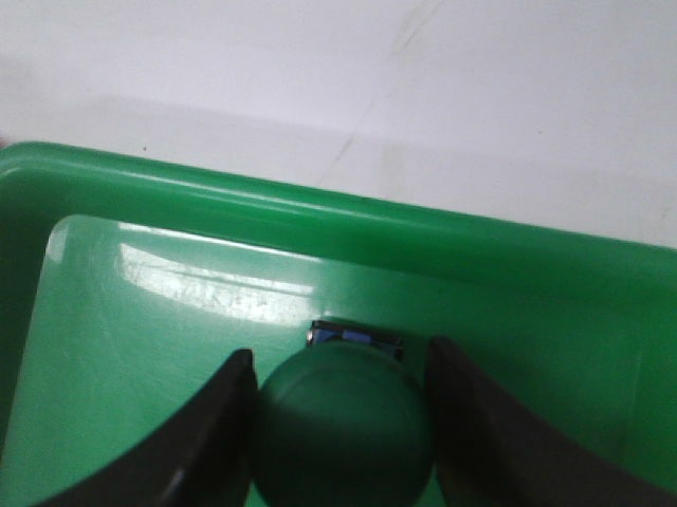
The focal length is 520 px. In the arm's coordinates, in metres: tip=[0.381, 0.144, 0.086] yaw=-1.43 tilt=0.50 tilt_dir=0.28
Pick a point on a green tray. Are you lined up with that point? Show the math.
Green tray: at (565, 316)
Where the gripper would land: (348, 384)
Gap right in the image: about 0.071 m
Gap up in the image: about 0.013 m
Image right, in the arm's axes = (cos(yaw), sin(yaw)) = (cos(-1.43), sin(-1.43)) = (0.140, -0.990)
Image up, in the arm's axes = (-sin(yaw), cos(yaw)) = (0.990, 0.140)
Move = gap right * image right + gap up * image up = 0.071 * (0.140, -0.990) + 0.013 * (0.990, 0.140) = (0.023, -0.068) m
Goal = tip + move = (0.381, 0.144) + (0.023, -0.068) = (0.404, 0.076) m
Length of the move = sqrt(0.023^2 + (-0.068)^2) = 0.072 m
Lined up (within 0.02 m)? 0.072 >= 0.02, so no
